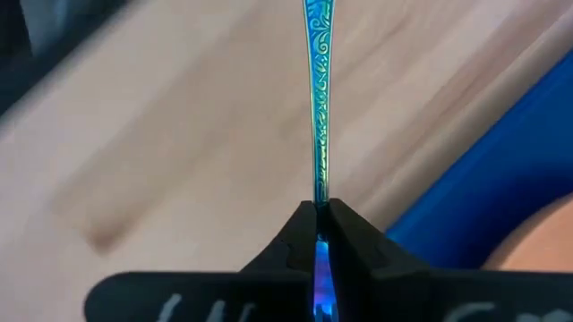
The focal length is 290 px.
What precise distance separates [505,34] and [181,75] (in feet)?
0.73

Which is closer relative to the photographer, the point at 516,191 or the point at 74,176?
the point at 74,176

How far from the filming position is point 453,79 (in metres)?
0.20

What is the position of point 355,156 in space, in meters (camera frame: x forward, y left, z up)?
(0.196, -0.046, 0.004)

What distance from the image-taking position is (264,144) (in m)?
0.19

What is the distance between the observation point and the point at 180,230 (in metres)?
0.19

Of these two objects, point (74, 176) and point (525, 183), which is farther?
point (525, 183)

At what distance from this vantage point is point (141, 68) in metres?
0.18

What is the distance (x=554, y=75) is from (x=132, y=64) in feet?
0.88

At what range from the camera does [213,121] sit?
0.604 ft

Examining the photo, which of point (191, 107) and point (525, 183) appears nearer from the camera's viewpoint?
point (191, 107)

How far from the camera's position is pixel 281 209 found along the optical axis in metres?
0.19

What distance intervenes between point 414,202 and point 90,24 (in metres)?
0.24

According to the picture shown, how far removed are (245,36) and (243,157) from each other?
0.254 feet

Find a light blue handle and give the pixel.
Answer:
(319,106)

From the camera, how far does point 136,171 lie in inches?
7.11

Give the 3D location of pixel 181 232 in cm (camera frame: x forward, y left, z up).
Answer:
(18.6, 6.9, -4.5)

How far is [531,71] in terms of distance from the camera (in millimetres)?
206
